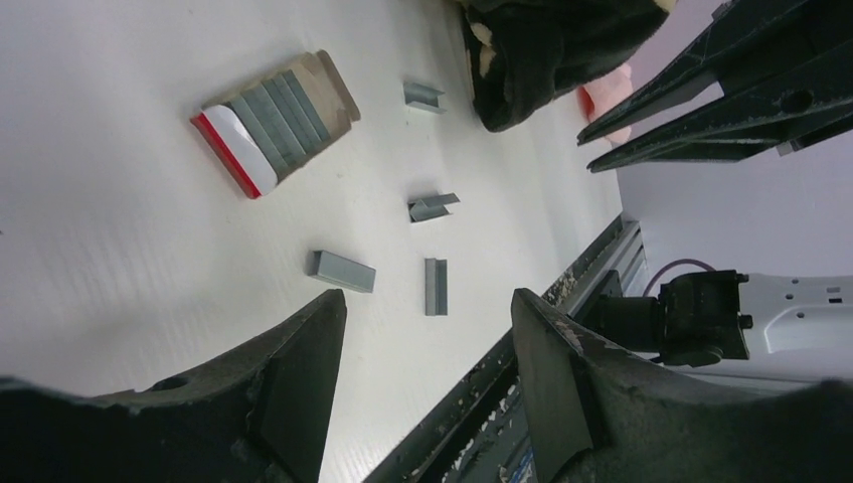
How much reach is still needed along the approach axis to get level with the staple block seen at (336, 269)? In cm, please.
about 4.3 centimeters
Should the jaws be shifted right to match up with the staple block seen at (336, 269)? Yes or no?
no
